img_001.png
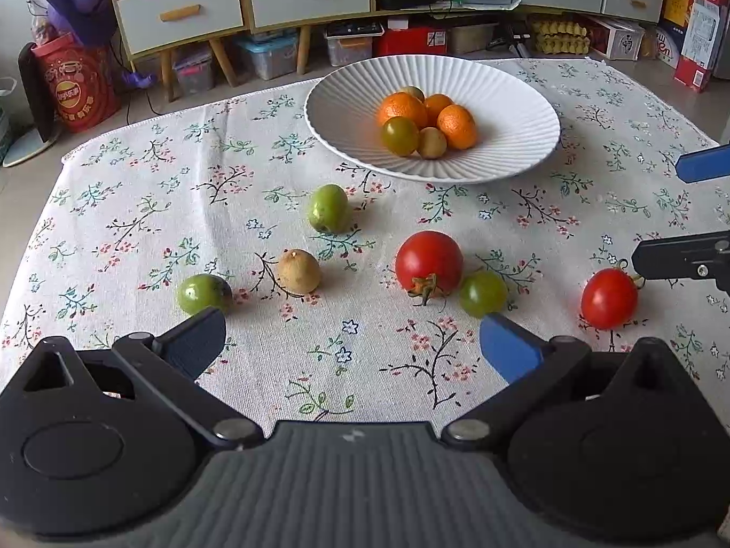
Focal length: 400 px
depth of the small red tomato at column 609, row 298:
19.1 centimetres
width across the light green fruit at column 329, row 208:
3.0 centimetres
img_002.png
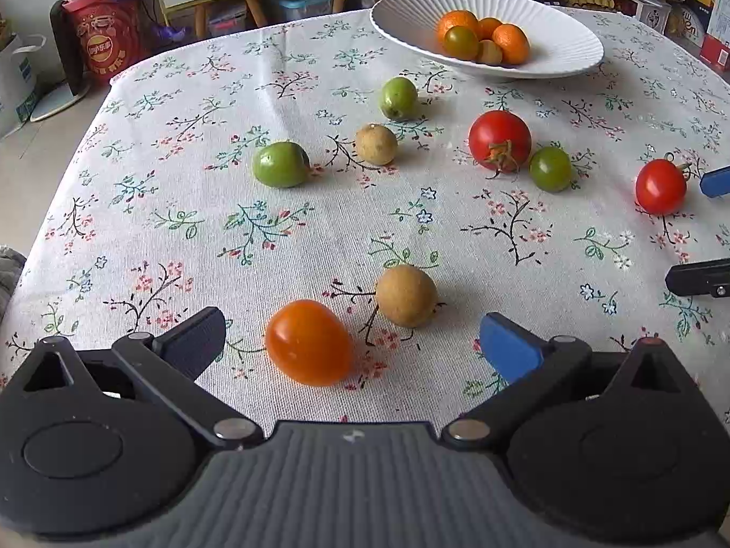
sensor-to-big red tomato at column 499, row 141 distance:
21.2 centimetres
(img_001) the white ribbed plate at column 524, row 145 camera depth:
28.3 centimetres
